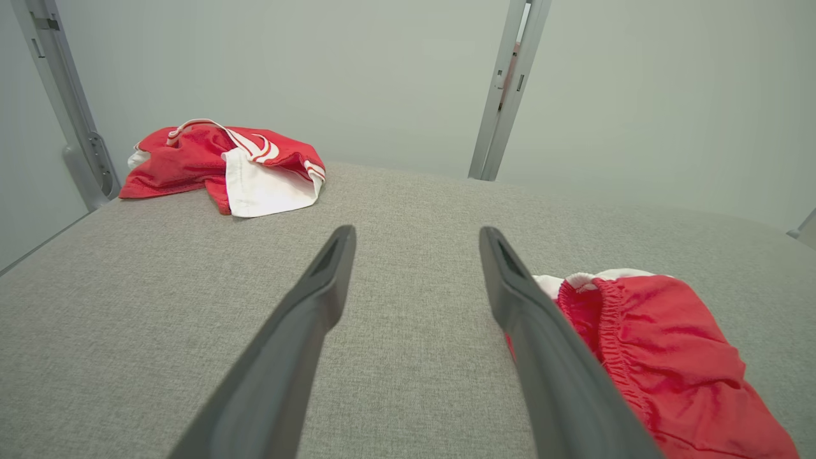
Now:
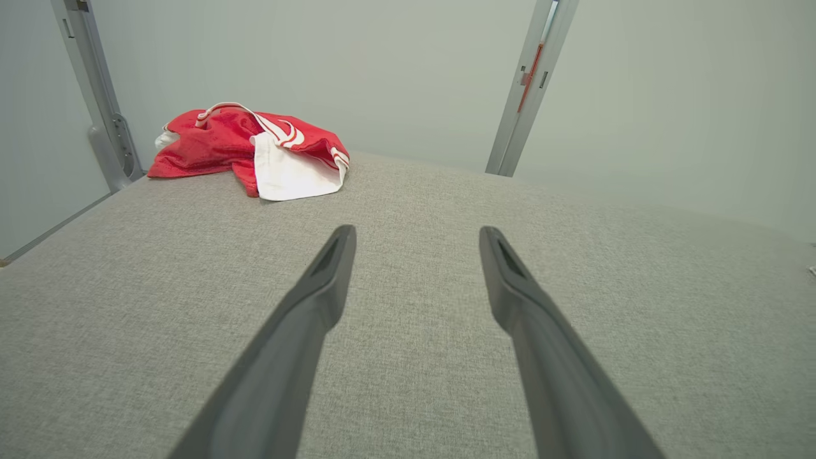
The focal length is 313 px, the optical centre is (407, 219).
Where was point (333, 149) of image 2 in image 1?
[306, 162]
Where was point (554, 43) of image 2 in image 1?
[529, 46]
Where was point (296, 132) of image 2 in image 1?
[270, 146]
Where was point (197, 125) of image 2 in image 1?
[169, 143]
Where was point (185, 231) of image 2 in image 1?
[155, 253]
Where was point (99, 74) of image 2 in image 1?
[73, 93]
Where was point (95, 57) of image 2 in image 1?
[69, 76]
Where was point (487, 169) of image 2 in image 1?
[469, 174]
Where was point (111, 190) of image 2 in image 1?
[88, 210]
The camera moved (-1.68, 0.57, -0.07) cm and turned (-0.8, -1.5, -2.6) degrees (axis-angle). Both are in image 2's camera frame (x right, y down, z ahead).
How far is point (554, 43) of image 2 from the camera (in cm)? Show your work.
In image 1: (529, 46)
Lens distortion: small
With the camera's turn undone = (529, 46) rotated by (0.8, 1.5, 2.6) degrees = (548, 44)
Disparity in x = 548 − 554 = -6 px, too small to triangulate
Estimated depth ≈ 63.8 cm
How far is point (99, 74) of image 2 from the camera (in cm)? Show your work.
In image 1: (73, 93)
Lens distortion: too large to triangulate
Estimated depth ≈ 68.1 cm
